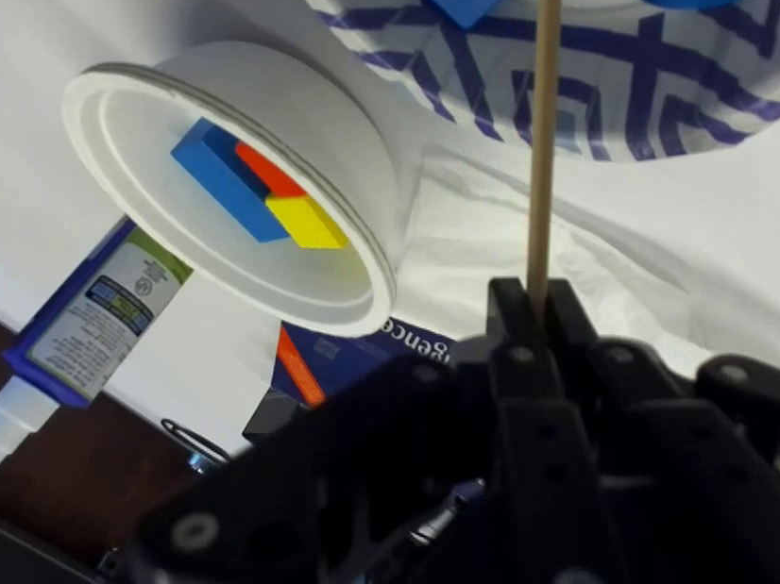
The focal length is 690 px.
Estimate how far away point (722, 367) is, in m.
0.122
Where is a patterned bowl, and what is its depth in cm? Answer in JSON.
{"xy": [680, 77], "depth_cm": 17.8}
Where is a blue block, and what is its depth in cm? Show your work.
Pixel: (205, 151)
Edges: (188, 132), (282, 224)
Size in pixels = √((282 − 188)² + (224 − 132)²) = 132 px
Physical size ≈ 5.6 cm
Depth = focal length × physical size / size in pixels = 690 × 5.6 / 132 = 29.3 cm
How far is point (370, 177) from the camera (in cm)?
26.6
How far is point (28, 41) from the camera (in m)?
0.379
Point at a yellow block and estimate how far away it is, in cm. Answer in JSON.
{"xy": [314, 231], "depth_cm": 30.2}
